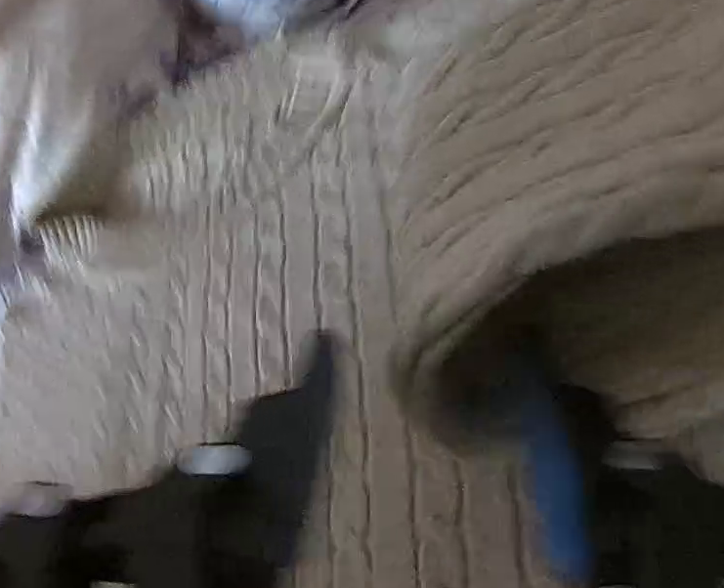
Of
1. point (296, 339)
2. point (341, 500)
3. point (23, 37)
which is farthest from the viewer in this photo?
point (23, 37)

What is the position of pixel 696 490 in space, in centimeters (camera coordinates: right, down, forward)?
(4.3, 2.8, 6.9)

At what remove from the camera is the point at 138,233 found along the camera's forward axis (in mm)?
298

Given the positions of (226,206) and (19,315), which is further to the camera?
(19,315)

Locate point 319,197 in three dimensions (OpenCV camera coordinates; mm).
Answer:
(-15, -34, 210)

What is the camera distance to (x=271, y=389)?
193mm

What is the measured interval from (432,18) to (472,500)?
16.9 cm

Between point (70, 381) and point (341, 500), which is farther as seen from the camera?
point (70, 381)

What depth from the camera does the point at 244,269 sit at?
0.735 ft

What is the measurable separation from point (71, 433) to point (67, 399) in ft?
0.071

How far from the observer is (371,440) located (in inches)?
6.34

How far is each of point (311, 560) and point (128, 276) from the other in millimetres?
185

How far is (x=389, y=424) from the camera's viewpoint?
6.25 inches

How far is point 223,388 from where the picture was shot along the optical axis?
210mm

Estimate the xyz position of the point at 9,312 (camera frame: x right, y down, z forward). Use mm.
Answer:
(-277, 25, 416)

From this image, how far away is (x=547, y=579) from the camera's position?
0.116 metres

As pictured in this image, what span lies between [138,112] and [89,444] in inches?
6.59

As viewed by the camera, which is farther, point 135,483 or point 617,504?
point 135,483

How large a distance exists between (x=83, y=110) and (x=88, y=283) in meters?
0.097

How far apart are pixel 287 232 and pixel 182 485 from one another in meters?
0.141

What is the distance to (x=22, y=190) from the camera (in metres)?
0.312

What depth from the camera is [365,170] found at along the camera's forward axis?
20.0cm

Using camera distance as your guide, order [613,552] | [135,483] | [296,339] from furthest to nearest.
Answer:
[135,483]
[296,339]
[613,552]
